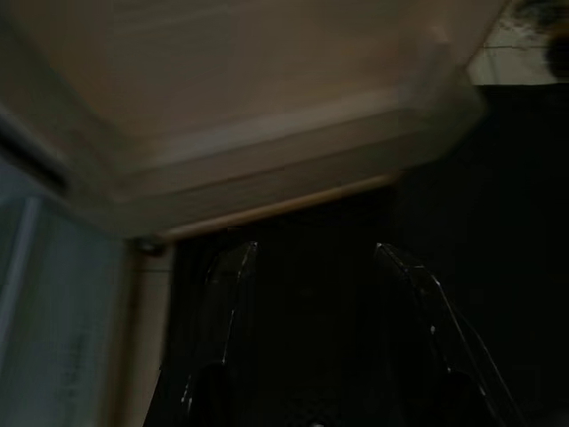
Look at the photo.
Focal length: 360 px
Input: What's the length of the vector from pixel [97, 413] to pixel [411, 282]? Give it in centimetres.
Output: 59.7 cm
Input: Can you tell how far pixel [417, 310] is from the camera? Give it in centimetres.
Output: 7.8 cm
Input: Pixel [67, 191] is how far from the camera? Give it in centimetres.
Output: 38.0 cm
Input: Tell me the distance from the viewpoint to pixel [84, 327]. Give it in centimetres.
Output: 48.7 cm
